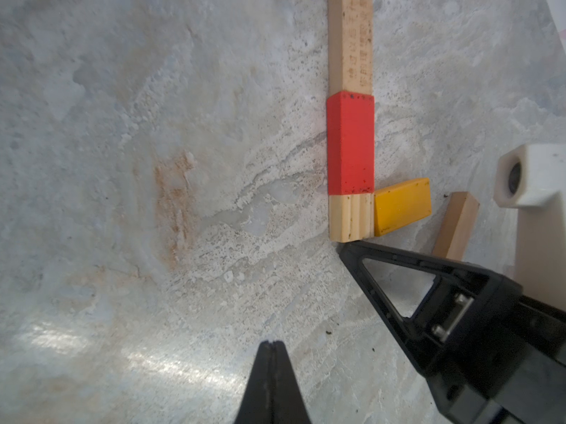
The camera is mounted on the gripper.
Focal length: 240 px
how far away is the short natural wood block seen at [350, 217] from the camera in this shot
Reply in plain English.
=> The camera is separated from the short natural wood block seen at [350, 217] by 6.3 inches.
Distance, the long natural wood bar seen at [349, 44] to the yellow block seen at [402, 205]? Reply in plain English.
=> The estimated distance from the yellow block seen at [402, 205] to the long natural wood bar seen at [349, 44] is 4.3 inches.
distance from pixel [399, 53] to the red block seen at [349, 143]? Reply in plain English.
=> The 3D distance between pixel [399, 53] and the red block seen at [349, 143] comes to 3.8 inches.
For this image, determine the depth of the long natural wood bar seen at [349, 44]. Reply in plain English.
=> From the viewpoint of this photo, the long natural wood bar seen at [349, 44] is 5.9 inches away.
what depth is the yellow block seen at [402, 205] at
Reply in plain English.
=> The yellow block seen at [402, 205] lies at roughly 7.2 inches from the camera.
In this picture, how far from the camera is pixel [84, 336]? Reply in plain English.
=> Pixel [84, 336] is at a depth of 4.2 inches.
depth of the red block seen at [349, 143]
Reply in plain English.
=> The camera's distance to the red block seen at [349, 143] comes out to 6.1 inches.
